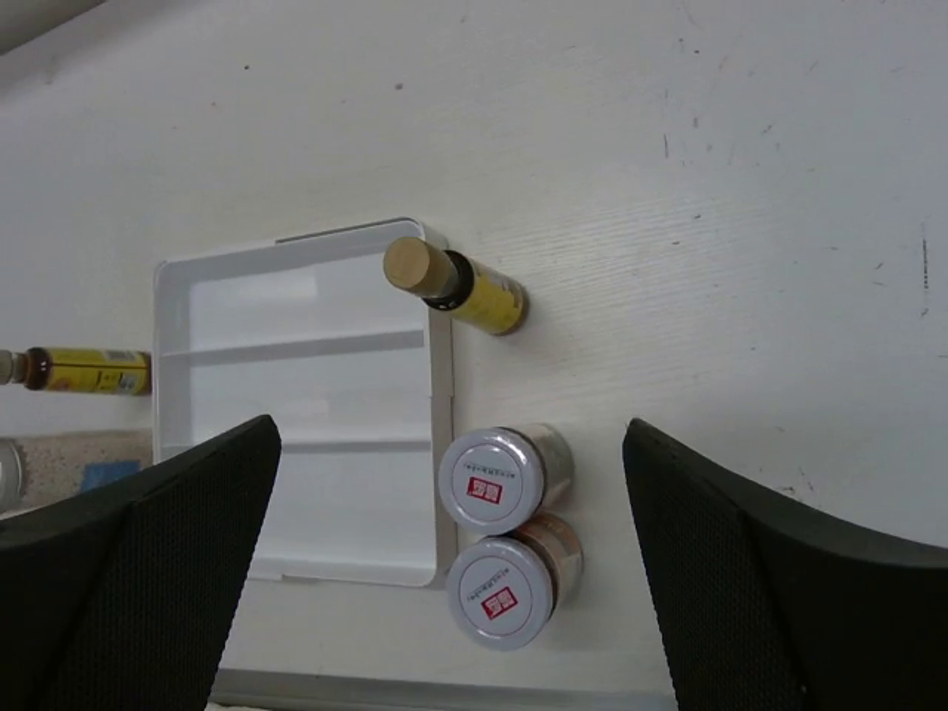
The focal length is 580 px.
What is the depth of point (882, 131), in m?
0.351
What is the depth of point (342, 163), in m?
0.498
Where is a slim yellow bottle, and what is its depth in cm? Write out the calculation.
Position in the image: (455, 285)
Opposite edges: (443, 309), (468, 257)
Size in pixels = √((468 − 443)² + (309 − 257)²) = 58 px
Physical size ≈ 3.3 cm
Distance = focal length × physical size ÷ size in pixels = 580 × 3.3 ÷ 58 = 33.0 cm
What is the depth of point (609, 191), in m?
0.411
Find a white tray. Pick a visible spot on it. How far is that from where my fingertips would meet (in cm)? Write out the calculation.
Where the fingertips would meet: pixel (449, 429), depth ≈ 14.9 cm
White tray: pixel (288, 329), depth ≈ 50.0 cm
Ahead = object depth − fingertip depth = 50.0 − 14.9 = 35.1 cm
Right of the fingertips ≈ -15.5 cm
Down from the fingertips ≈ -4.7 cm
Straight-line distance = √(ahead² + right² + down²) = √(35.1² + (-15.5)² + (-4.7)²) = 38.7 cm
